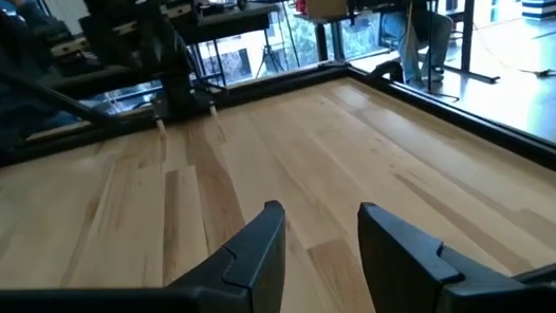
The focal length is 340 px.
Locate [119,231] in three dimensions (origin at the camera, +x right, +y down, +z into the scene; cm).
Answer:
(-18.2, 8.6, 40.2)

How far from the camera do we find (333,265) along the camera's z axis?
29.4 cm

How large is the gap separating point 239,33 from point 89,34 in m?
0.768

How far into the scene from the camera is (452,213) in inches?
12.63

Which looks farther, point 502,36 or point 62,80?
point 502,36

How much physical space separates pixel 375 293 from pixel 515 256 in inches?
9.65

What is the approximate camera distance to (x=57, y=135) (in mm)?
706

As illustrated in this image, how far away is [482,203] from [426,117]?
21.7 centimetres

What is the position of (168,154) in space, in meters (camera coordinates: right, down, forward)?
(-0.179, -0.002, 0.570)

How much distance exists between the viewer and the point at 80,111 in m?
0.666

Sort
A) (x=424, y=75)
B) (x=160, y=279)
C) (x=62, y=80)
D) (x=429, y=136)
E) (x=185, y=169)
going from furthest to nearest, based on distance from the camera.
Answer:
(x=424, y=75) > (x=62, y=80) > (x=185, y=169) > (x=429, y=136) > (x=160, y=279)

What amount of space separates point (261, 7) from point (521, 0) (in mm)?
4638

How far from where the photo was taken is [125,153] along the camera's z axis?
60.9 centimetres

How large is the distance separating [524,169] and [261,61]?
344.5 centimetres

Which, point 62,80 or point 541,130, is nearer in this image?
point 62,80

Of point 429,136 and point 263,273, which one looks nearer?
point 263,273

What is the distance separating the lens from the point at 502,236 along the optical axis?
28.3 cm

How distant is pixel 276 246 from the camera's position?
0.259ft

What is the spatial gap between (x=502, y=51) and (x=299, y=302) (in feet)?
13.511

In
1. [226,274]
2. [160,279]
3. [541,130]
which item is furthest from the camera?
[541,130]

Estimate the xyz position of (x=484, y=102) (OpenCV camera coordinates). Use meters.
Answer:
(1.580, -0.416, 2.532)

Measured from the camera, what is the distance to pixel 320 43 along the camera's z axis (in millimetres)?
2773

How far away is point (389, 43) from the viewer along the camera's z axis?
2.906 meters
